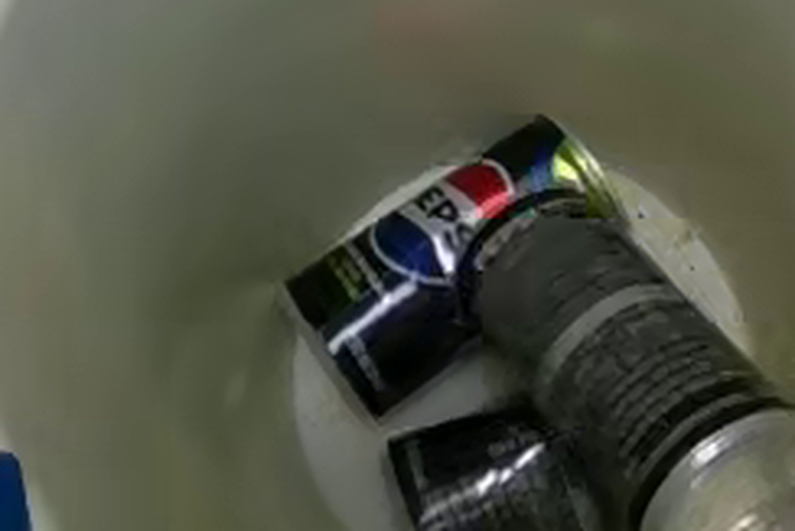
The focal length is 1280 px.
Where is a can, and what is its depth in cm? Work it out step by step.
Location: (679, 434)
Opposite edges: (568, 437), (700, 311)
Size in the image = √((700 − 568)² + (437 − 311)²) = 182 px
True size ≈ 4.9 cm
Distance from the camera = focal length × true size ÷ size in the image = 1280 × 4.9 ÷ 182 = 34.5 cm
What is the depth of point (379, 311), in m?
0.392
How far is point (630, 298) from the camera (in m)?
0.353
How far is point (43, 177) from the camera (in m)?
0.254
